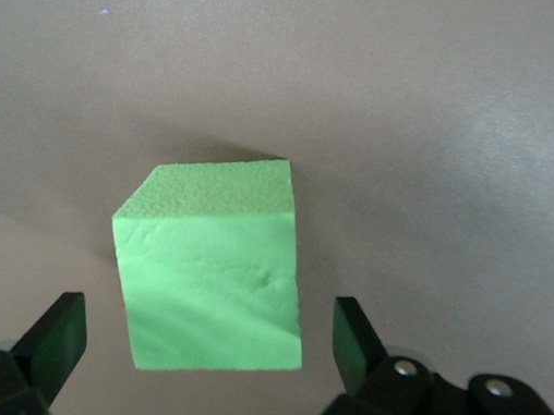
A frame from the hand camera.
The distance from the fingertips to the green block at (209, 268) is 3.4 cm.
